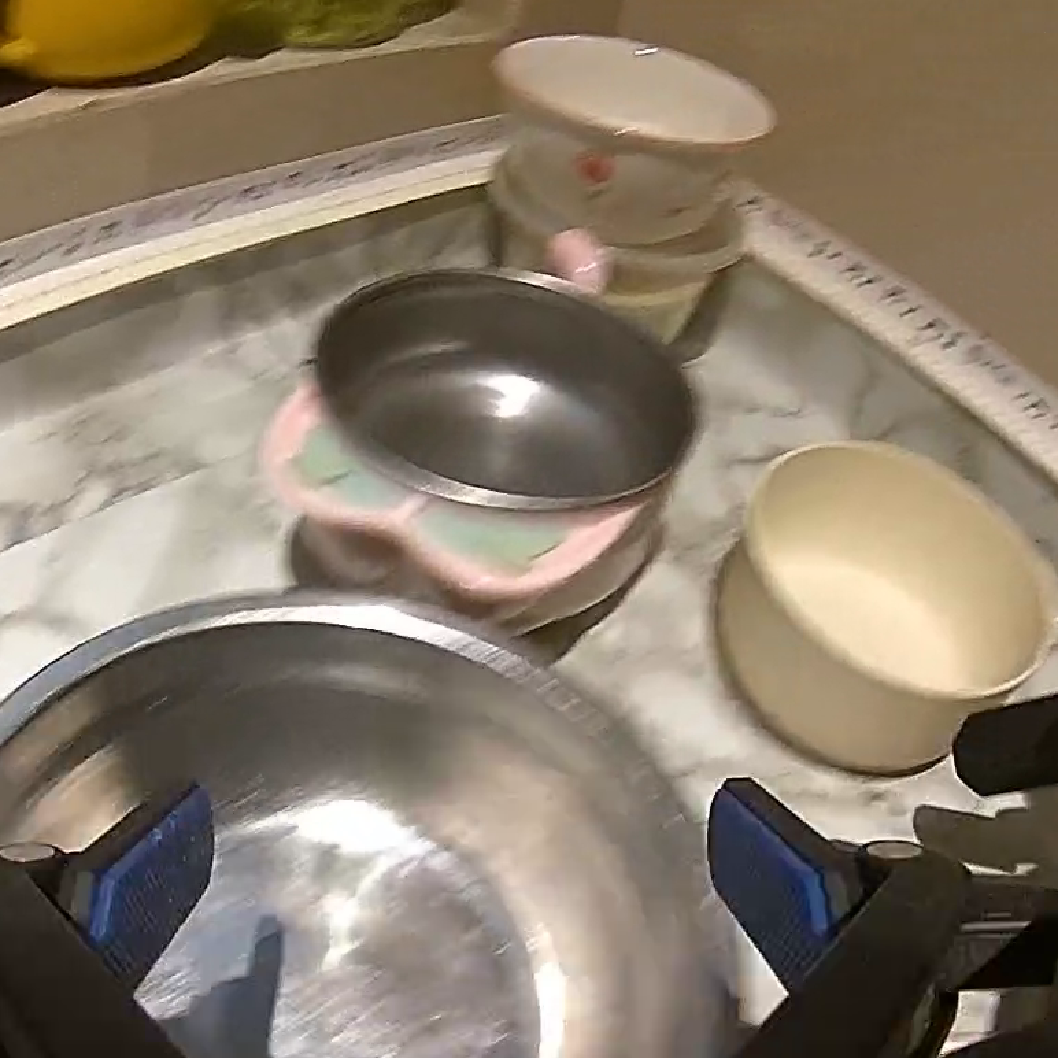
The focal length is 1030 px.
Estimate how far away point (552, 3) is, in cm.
42.5
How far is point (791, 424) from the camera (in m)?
0.448
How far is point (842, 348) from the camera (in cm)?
43.1
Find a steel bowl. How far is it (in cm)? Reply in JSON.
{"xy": [477, 383], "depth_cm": 36.5}
